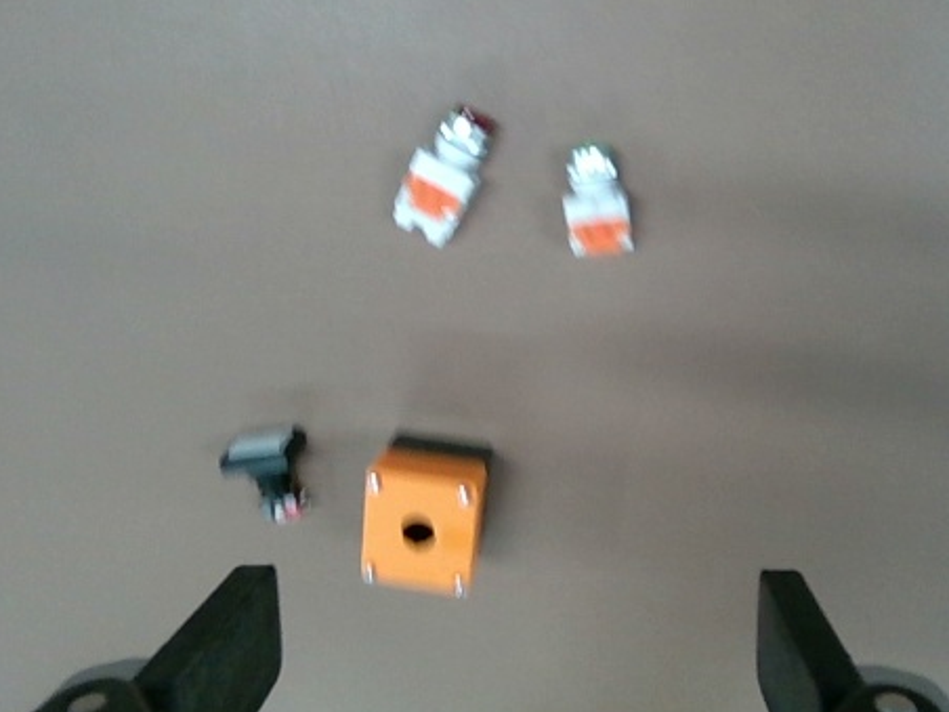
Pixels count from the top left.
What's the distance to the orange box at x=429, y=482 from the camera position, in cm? approximately 50.8 cm
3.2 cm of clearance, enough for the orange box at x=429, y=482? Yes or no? no
